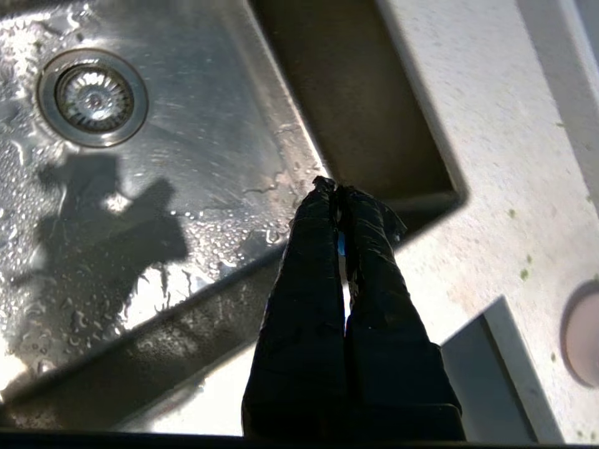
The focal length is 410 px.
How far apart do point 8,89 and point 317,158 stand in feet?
1.233

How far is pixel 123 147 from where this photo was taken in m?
0.486

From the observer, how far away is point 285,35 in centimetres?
52.6

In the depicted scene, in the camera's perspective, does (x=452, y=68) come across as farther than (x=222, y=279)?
No

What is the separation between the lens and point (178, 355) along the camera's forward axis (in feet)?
1.477

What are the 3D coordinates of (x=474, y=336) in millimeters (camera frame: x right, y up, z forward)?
(210, -135, 489)

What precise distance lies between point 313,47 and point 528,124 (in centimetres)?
26.0

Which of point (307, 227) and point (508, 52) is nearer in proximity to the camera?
point (307, 227)

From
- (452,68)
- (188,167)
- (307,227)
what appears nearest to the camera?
(307,227)

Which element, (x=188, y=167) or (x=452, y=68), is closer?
(x=452, y=68)

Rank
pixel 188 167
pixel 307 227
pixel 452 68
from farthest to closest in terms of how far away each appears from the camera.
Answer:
pixel 188 167 → pixel 452 68 → pixel 307 227

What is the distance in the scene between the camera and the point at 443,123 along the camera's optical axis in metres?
0.399

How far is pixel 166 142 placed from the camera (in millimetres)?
505

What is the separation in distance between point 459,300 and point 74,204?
43.0 centimetres

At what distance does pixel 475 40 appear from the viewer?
0.421 metres

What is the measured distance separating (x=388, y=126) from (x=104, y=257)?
36.0 cm

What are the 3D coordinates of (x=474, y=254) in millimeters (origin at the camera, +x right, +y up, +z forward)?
(173, -30, 404)

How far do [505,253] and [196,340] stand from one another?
35.1 cm

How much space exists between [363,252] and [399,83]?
1.177 feet

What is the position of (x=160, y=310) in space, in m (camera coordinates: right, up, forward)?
(-0.169, -0.104, 0.489)

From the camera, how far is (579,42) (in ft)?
1.386

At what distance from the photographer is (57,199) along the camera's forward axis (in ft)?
1.498

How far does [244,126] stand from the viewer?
0.544 m
